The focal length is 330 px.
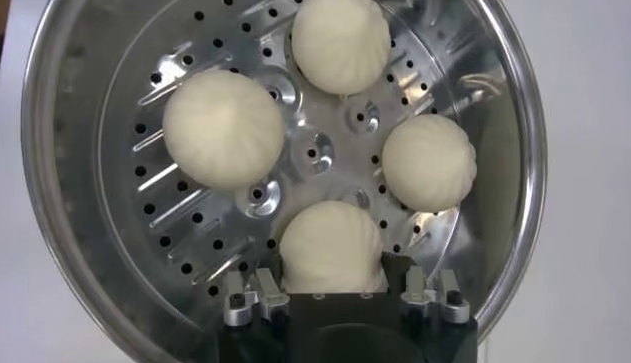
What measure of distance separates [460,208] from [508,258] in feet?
0.197

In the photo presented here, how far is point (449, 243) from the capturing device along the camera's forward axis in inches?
10.47

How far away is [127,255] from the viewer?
0.198 metres

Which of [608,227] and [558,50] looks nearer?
[608,227]

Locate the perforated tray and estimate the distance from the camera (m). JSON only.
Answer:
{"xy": [316, 152], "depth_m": 0.252}

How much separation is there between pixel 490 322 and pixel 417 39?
0.221 m

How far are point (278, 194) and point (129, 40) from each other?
136 millimetres

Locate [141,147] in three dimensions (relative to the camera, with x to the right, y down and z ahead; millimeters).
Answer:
(-113, -22, 215)

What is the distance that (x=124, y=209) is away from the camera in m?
0.205

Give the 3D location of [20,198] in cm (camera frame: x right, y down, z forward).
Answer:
(-28.6, 1.7, 32.0)

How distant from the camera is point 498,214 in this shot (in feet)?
0.773

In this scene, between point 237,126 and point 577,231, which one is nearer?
point 237,126

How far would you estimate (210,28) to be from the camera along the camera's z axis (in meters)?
0.235

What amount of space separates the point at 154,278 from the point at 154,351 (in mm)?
57

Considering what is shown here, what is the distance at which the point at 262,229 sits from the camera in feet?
0.777

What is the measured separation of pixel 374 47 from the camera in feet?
0.729

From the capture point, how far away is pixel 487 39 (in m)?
0.240

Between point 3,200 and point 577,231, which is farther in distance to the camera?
point 577,231
